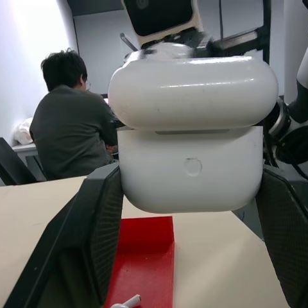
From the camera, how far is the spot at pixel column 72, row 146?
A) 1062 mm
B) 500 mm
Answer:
A
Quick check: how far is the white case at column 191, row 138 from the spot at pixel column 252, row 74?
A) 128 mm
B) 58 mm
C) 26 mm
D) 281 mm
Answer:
C
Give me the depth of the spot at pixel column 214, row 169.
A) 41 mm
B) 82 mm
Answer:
B
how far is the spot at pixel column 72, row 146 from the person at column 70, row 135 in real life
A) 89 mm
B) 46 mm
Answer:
B
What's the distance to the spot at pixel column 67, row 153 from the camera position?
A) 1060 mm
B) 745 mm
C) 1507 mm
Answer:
A
